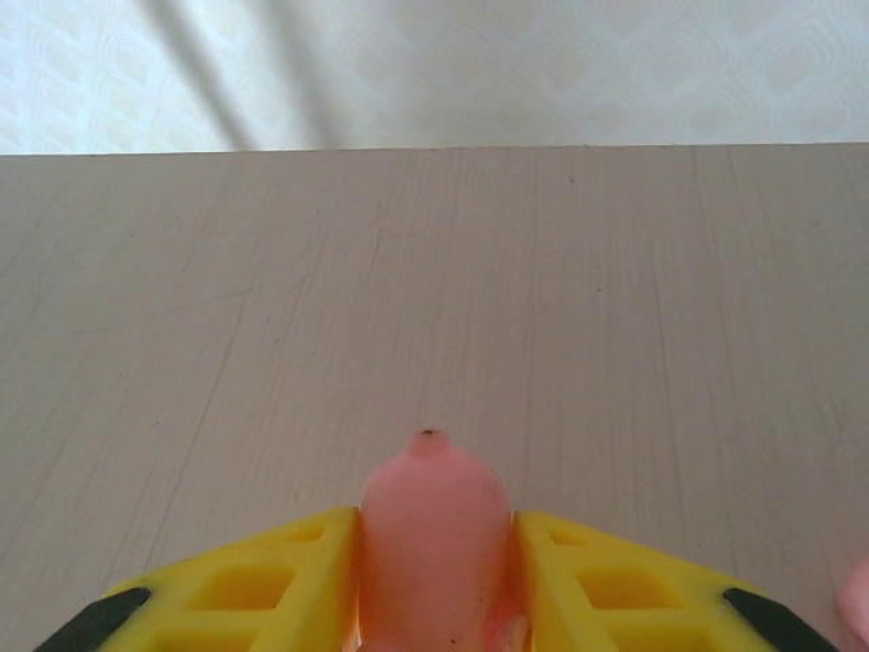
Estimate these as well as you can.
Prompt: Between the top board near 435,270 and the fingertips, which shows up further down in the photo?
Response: the fingertips

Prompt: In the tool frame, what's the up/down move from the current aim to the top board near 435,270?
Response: up 2.5 cm

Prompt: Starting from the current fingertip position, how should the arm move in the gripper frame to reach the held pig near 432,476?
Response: left 0.1 cm, up 1.2 cm, forward 0.2 cm

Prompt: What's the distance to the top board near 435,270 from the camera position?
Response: approximately 14.9 cm

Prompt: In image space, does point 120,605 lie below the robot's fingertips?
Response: yes

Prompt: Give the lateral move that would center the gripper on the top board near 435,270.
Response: left 0.1 cm

